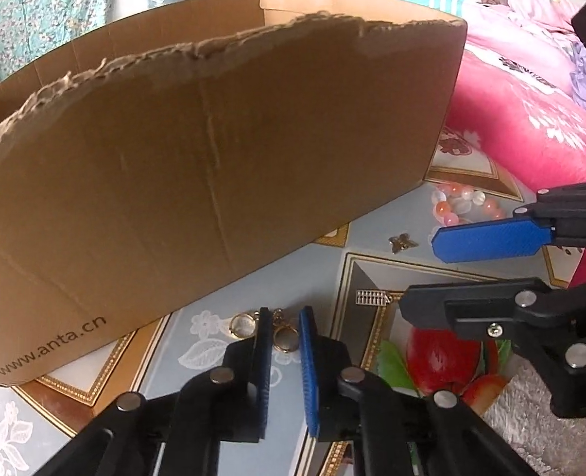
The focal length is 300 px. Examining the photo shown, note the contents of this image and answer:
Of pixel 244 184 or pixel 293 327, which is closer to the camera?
pixel 244 184

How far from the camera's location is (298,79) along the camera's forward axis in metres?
0.081

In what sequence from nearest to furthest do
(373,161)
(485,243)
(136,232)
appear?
(136,232) < (485,243) < (373,161)

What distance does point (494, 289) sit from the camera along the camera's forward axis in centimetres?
7.3

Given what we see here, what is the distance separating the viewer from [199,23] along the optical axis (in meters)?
0.212

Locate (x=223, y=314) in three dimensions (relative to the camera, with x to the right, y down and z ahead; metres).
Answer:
(-0.031, 0.034, 0.128)

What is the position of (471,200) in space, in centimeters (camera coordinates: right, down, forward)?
(11.8, -2.6, 17.0)

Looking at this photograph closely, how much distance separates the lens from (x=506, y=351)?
11.1 centimetres

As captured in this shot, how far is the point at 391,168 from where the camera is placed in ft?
0.485

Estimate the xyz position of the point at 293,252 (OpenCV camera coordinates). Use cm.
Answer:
(0.0, 0.7, 15.0)

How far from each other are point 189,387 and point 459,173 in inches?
8.47

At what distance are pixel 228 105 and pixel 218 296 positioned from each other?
88mm

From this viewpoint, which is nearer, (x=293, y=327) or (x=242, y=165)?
(x=242, y=165)

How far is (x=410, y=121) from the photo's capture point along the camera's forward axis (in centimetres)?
12.8

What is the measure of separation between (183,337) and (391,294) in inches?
3.85

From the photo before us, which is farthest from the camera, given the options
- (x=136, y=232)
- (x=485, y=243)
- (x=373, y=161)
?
(x=373, y=161)

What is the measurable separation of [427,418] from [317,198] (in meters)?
0.096

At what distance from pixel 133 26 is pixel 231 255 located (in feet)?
0.750

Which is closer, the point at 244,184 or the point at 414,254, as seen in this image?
the point at 244,184

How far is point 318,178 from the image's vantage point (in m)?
0.120

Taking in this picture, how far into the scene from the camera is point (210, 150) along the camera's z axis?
83mm

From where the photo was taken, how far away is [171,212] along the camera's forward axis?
9.1 centimetres

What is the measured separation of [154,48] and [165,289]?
22.5 centimetres
